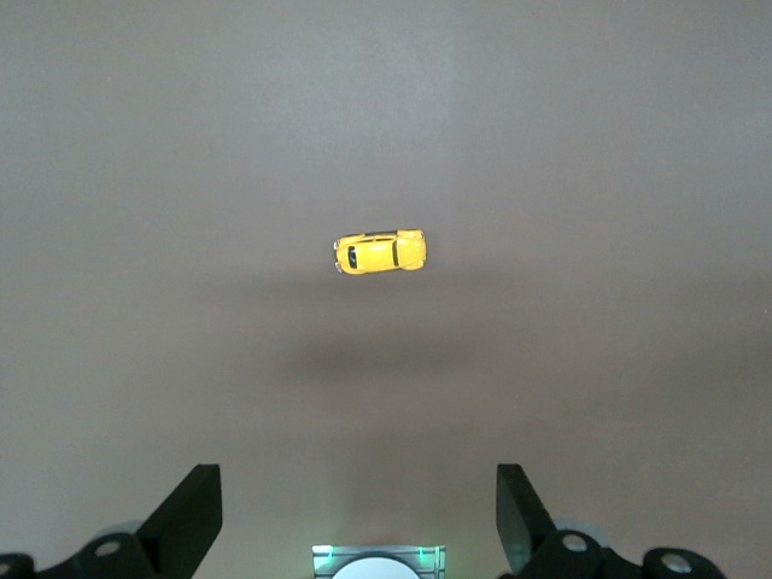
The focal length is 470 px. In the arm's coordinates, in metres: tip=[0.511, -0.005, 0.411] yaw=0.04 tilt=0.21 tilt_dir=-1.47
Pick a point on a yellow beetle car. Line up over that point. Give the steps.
Yellow beetle car: at (381, 250)
Where the gripper would land: (375, 250)
Gap right in the picture: about 0.007 m
Gap up in the picture: about 0.000 m
Picture right, in the arm's axes = (cos(yaw), sin(yaw)) = (cos(0.04), sin(0.04)) = (0.999, 0.040)
Picture up, in the arm's axes = (-sin(yaw), cos(yaw)) = (-0.040, 0.999)
Move = gap right * picture right + gap up * picture up = 0.007 * (0.999, 0.040) + 0.000 * (-0.040, 0.999) = (0.007, 0.000) m
Goal = tip + move = (0.511, -0.005) + (0.007, 0.000) = (0.518, -0.005) m
Length of the move = sqrt(0.007^2 + 0.000^2) = 0.007 m
Lined up before the move (within 0.02 m)? 0.007 < 0.02, so yes
